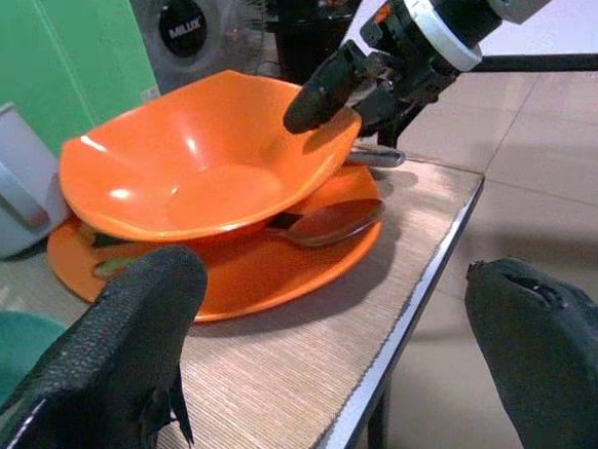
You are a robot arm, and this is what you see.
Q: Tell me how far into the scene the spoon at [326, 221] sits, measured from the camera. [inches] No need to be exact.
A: 11 in
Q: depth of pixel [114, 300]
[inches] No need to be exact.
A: 3 in
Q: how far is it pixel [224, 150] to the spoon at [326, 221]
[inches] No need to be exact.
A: 5 in
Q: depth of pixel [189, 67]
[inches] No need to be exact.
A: 30 in
